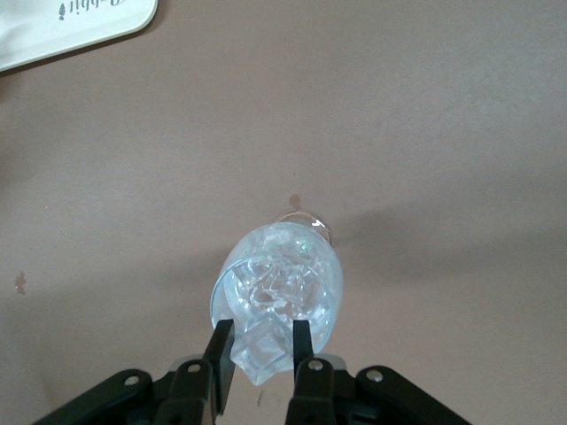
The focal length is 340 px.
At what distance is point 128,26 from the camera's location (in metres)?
0.361

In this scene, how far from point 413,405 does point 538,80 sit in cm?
36.0

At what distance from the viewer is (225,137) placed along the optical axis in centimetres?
36.5

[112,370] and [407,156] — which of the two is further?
[112,370]

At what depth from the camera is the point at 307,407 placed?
8.9 centimetres

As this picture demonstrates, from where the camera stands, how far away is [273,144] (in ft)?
1.181

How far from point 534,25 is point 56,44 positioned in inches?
19.26

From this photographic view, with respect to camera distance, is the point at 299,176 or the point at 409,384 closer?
the point at 409,384

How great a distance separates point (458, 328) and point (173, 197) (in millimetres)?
336

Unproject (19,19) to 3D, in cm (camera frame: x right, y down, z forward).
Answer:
(-29.2, -21.3, 37.4)

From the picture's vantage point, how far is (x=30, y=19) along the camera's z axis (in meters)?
0.373

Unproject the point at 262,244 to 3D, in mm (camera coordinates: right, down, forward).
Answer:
(-12, 17, 187)

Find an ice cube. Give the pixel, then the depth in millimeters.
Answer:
(261, 347), 164 millimeters

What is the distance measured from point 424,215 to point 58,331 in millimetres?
444

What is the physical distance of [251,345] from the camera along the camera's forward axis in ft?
0.531

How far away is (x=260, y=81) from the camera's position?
35.6cm

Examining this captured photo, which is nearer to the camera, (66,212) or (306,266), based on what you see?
(306,266)

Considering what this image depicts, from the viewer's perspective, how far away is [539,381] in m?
0.353
